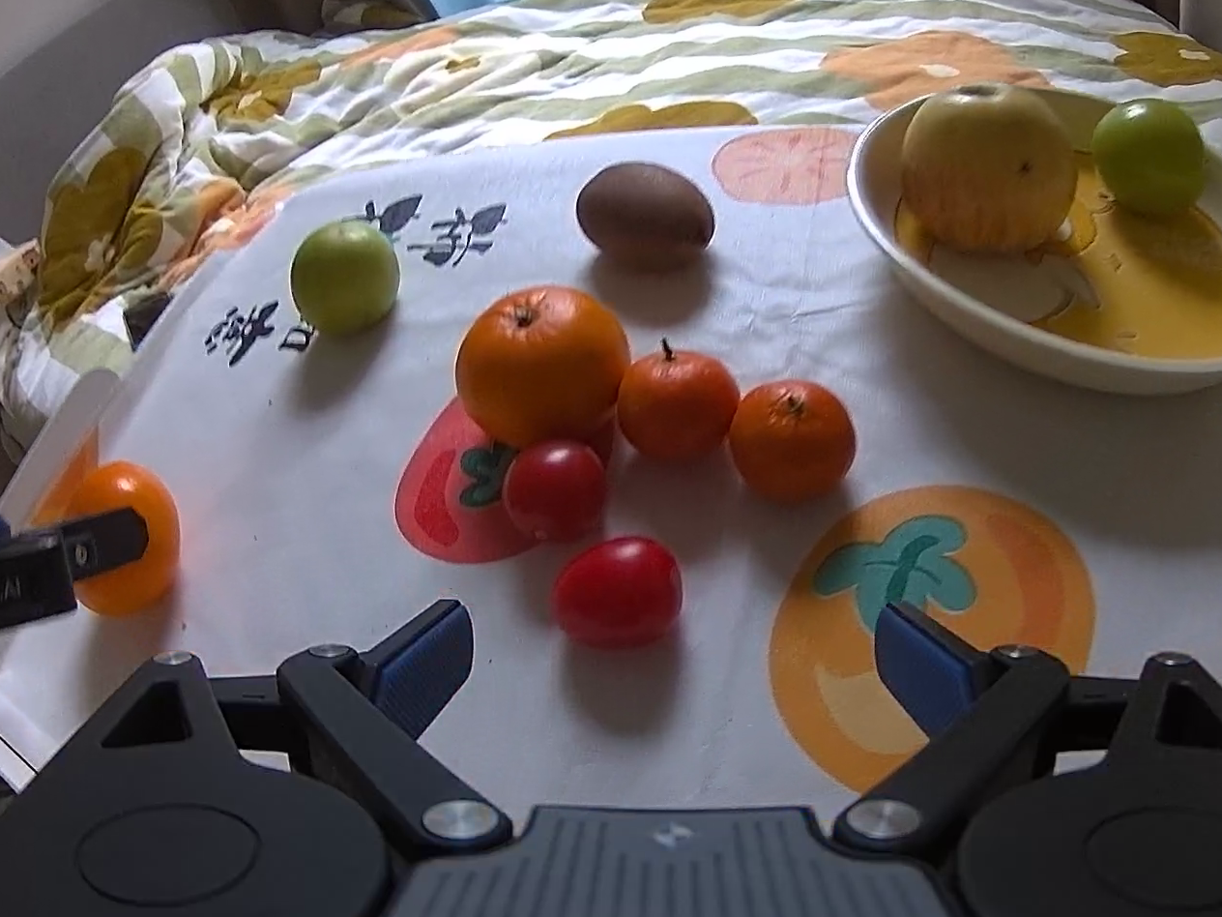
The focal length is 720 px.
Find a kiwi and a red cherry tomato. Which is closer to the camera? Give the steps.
Kiwi: at (647, 215), depth: about 27.9 cm
Red cherry tomato: at (618, 590), depth: about 18.2 cm
Compare the depths: 18.2 < 27.9
Closer to the camera: red cherry tomato
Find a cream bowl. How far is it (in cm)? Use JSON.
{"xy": [1075, 369], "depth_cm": 19.5}
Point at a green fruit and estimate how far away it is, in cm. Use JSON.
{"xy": [1148, 156], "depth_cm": 23.6}
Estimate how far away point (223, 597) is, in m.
0.229
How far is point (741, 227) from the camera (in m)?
0.305
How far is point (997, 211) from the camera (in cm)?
23.0
